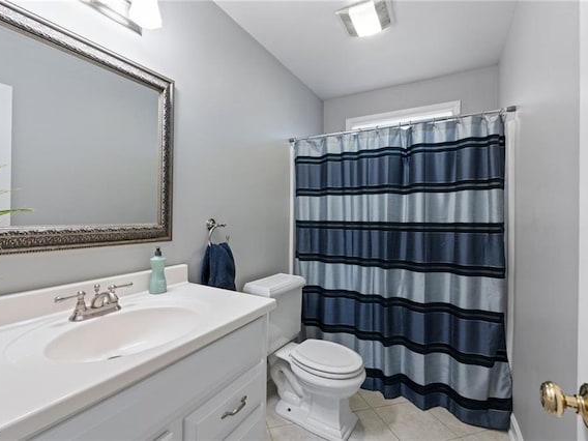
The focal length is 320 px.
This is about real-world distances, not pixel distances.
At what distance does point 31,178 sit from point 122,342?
63 cm

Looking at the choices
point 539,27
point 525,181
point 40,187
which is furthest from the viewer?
point 525,181

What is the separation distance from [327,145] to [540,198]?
1.33 metres

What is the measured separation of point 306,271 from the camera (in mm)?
2361

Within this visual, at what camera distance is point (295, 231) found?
2.44 metres

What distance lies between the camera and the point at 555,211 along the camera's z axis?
1.17m

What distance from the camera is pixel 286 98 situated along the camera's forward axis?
2409 mm

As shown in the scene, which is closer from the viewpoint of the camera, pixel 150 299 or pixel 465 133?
pixel 150 299

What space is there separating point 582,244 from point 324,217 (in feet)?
5.63

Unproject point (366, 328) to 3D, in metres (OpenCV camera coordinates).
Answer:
(0.49, 0.73, 2.17)

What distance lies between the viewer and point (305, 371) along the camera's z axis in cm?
169

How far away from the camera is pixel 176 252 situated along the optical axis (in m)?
1.50

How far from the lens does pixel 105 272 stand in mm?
1210

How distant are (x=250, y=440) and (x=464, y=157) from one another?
5.90 ft

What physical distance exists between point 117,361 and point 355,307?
1.70m

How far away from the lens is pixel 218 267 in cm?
158

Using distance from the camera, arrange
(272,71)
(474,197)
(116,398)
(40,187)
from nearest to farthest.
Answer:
(116,398) → (40,187) → (474,197) → (272,71)

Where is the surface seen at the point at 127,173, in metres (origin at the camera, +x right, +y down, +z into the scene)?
(-0.69, -0.20, 1.31)

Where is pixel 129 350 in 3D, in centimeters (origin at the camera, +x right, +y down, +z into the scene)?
(-58, 45, 110)

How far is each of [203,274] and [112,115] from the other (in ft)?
2.70

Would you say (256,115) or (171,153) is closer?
(171,153)

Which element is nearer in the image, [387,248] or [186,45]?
[186,45]

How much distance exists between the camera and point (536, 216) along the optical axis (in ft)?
4.54
